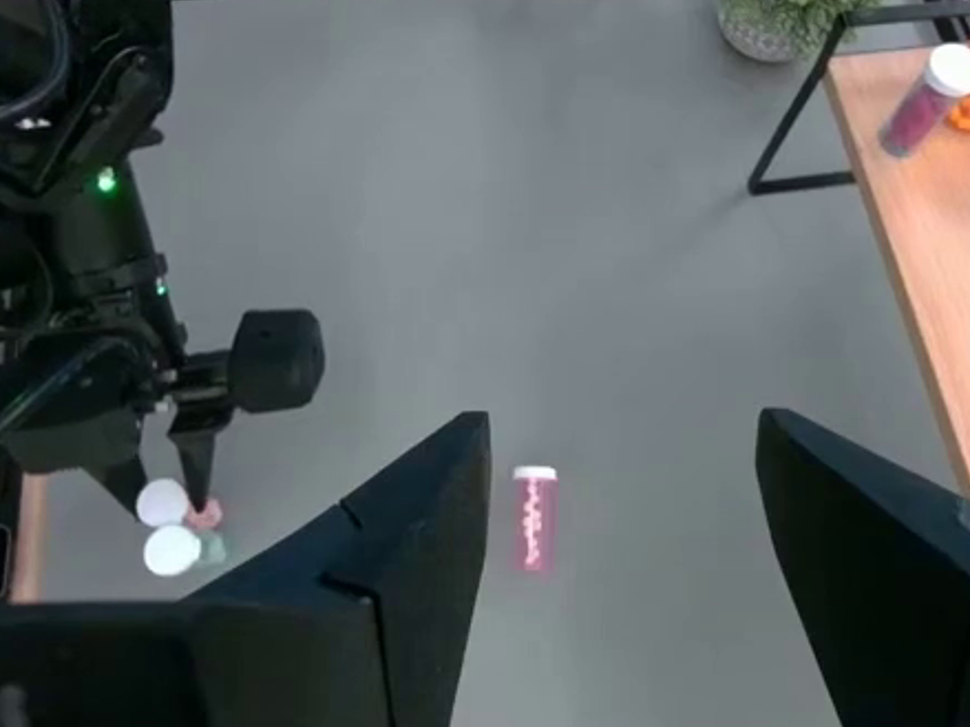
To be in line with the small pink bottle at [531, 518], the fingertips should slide 1.4 in left.
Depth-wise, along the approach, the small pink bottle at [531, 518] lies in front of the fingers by 11.4 in.
